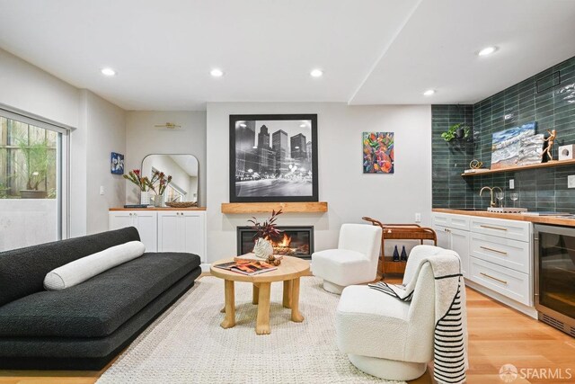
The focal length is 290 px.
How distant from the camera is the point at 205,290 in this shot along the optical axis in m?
3.46

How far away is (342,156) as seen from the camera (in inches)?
176

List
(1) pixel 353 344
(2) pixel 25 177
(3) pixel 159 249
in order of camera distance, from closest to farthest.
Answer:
(1) pixel 353 344 < (2) pixel 25 177 < (3) pixel 159 249

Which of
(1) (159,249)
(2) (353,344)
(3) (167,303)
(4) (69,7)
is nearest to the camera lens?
(2) (353,344)

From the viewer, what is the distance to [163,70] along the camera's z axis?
332 cm

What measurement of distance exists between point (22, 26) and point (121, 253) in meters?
2.13

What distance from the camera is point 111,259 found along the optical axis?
275cm

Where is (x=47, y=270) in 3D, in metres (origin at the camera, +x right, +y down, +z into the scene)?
(-1.85, 0.60, 2.26)

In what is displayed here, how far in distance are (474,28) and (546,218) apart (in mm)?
1687

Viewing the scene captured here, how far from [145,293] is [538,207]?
408 centimetres

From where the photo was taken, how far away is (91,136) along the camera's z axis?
404 cm

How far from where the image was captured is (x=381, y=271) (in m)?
4.04

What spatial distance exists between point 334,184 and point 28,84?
388cm

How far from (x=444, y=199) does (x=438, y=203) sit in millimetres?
105

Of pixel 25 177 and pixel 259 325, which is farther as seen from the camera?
pixel 25 177

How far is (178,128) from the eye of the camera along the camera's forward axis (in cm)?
500

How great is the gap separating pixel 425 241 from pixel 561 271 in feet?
6.43

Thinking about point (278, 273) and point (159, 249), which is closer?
point (278, 273)

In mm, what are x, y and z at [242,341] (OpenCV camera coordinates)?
(-342, 1123, 2213)

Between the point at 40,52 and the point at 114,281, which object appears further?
the point at 40,52

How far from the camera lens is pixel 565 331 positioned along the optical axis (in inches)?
93.4

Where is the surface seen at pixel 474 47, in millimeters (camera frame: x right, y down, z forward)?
(1724, -1331, 2703)

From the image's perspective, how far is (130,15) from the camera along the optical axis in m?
2.31
